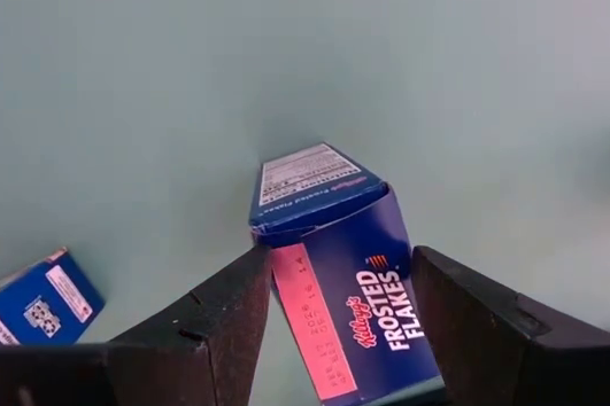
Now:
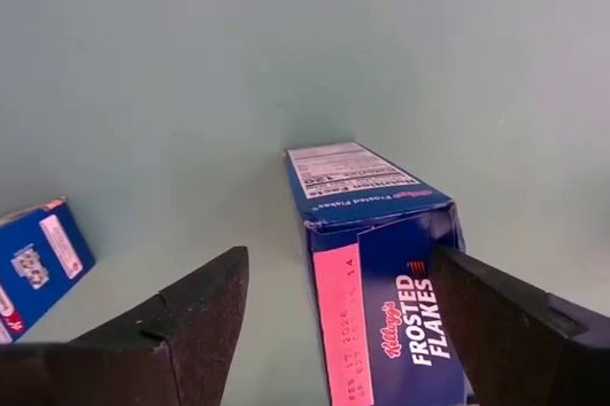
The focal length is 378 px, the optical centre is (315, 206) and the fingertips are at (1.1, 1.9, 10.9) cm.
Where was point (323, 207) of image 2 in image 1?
[268, 211]
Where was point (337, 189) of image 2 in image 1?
[286, 192]
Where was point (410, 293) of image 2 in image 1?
[375, 286]
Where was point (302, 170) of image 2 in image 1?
[267, 180]
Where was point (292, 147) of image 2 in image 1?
[268, 159]
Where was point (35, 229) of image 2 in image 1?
[41, 282]
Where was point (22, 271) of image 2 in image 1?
[35, 322]
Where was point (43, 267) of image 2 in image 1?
[54, 316]
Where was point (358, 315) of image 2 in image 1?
[321, 309]
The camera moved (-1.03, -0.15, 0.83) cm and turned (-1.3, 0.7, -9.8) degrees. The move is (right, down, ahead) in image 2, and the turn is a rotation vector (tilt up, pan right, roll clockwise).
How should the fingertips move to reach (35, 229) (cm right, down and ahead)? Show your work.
Match in image 1: (41, 282)
Lens distortion: small
Without the rotation = (41, 282) rotated by (1.3, -0.7, 9.8) degrees = (26, 225)
Shift in x = 26 - 35 = -9 px, too small to triangulate
Depth ~ 17.0 cm
Right of the camera ~ -12.8 cm
Down from the camera ~ 1.1 cm
Offset = (right, down, depth) - fingertips = (-12.8, 1.1, 17.0) - (1.1, 1.9, 10.9) = (-13.9, -0.8, 6.1) cm
Is that point where the fingertips would close? no
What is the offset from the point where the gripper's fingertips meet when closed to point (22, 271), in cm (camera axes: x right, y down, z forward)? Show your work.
Match in image 1: (35, 322)
Lens distortion: small
Without the rotation = (35, 322) rotated by (1.3, -0.7, 9.8) degrees = (14, 264)
Shift in x = 14 - 22 = -8 px, too small to triangulate
Depth ~ 15.5 cm
Right of the camera ~ -12.2 cm
Down from the camera ~ 2.7 cm
Offset = (right, down, depth) - fingertips = (-12.2, 2.7, 15.5) - (1.1, 1.9, 10.9) = (-13.3, 0.8, 4.6) cm
Is that point where the fingertips would close? no
